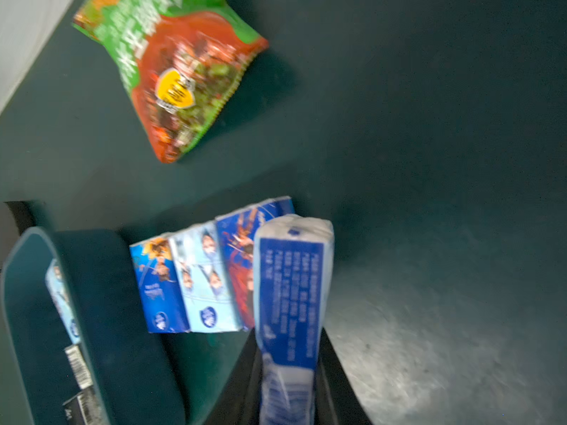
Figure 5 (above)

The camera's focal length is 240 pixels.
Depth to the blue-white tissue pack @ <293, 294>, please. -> 68 millimetres.
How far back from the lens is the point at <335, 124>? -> 153 millimetres.
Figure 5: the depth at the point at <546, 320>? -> 117 millimetres.
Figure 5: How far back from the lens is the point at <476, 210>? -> 125 millimetres.
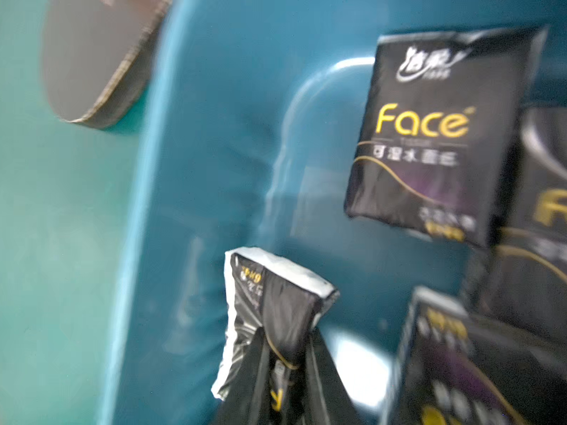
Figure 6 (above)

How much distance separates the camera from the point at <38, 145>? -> 245 millimetres.
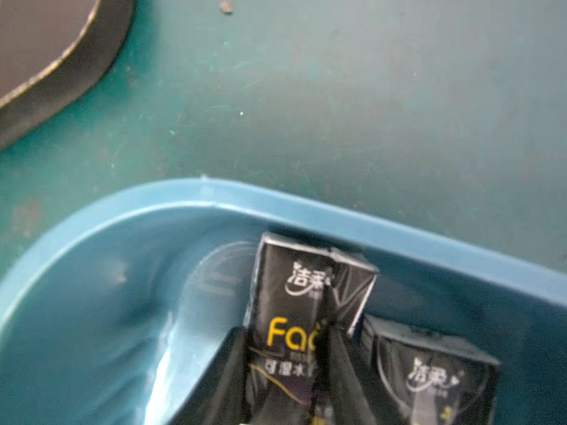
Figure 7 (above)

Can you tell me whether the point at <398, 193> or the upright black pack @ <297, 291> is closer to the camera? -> The upright black pack @ <297, 291>.
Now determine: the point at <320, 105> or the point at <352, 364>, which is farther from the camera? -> The point at <320, 105>.
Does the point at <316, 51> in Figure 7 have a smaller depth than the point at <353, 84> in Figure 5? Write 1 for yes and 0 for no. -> 1
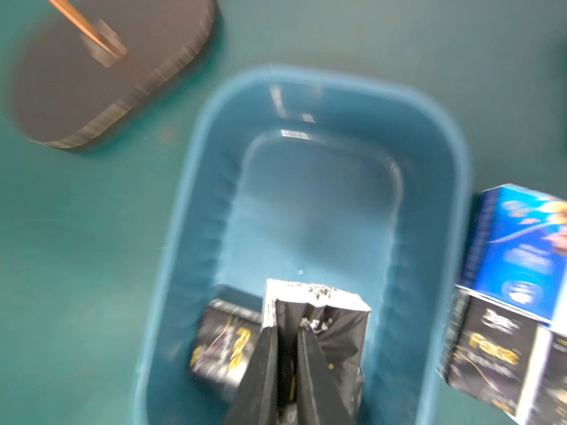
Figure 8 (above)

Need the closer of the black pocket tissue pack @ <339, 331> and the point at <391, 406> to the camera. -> The black pocket tissue pack @ <339, 331>.
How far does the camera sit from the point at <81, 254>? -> 228 millimetres.
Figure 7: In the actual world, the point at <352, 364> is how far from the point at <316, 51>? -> 128 millimetres.
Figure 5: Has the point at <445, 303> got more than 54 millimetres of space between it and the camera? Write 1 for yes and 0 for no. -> 1
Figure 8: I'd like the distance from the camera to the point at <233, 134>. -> 180 millimetres.
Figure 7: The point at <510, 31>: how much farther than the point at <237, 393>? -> 40 millimetres.
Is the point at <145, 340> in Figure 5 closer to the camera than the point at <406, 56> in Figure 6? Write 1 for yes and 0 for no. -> 0
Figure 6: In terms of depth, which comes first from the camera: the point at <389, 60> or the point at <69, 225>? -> The point at <389, 60>.
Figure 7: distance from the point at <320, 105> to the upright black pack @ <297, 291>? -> 84 millimetres.
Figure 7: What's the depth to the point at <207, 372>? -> 74 millimetres.
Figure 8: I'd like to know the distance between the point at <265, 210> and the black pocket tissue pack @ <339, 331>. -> 134 millimetres.
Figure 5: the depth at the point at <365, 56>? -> 143 millimetres.
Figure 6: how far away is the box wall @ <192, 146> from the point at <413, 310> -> 97 millimetres.
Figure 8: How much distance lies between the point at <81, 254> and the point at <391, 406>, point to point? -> 287 millimetres.
